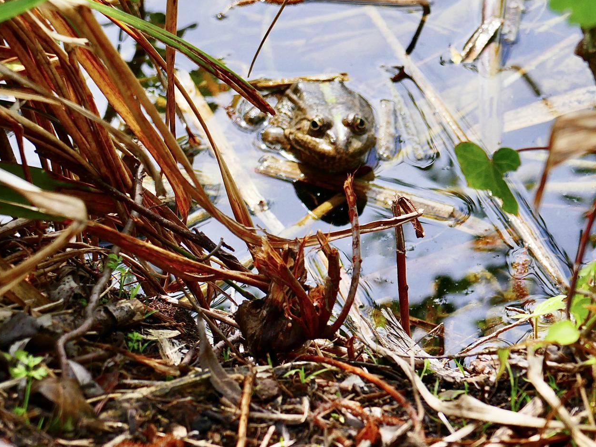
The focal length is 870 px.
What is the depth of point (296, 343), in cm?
47.0
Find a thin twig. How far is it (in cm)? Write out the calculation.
Location: (98, 287)
Opposite edges: (63, 377), (143, 166)
Span in the image = sqrt((143 - 63)^2 + (377 - 166)^2) = 226 px
Actual span ≈ 10.9 cm
Distance = focal length * actual span / span in the image = 870 * 10.9 / 226 = 42.0 cm
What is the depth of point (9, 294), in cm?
41.3
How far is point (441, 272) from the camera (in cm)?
79.7
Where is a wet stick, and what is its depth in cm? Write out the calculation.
Location: (402, 272)
Opposite edges: (396, 202), (408, 335)
Span in the image = sqrt((408 - 396)^2 + (335 - 202)^2) = 134 px
Actual span ≈ 8.3 cm
Distance = focal length * actual span / span in the image = 870 * 8.3 / 134 = 53.9 cm
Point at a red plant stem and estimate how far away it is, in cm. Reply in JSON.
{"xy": [595, 213], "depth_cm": 41.5}
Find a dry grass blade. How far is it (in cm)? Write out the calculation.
Location: (217, 369)
Opposite edges: (198, 319), (236, 405)
Span in the image = sqrt((236 - 198)^2 + (405 - 319)^2) = 94 px
Actual span ≈ 4.5 cm
Distance = focal length * actual span / span in the image = 870 * 4.5 / 94 = 41.6 cm
